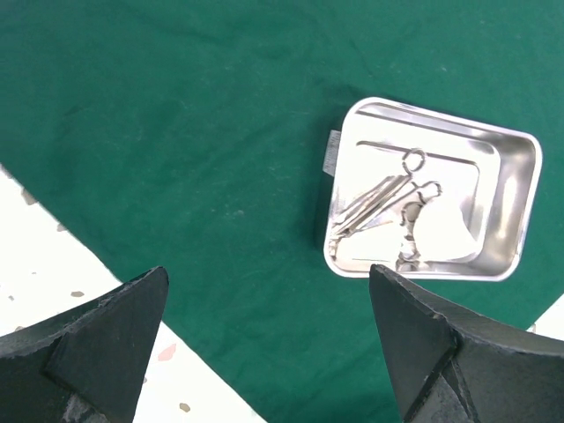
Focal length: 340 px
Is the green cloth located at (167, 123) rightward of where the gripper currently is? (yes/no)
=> No.
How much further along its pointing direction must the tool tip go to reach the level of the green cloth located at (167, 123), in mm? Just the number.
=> 164
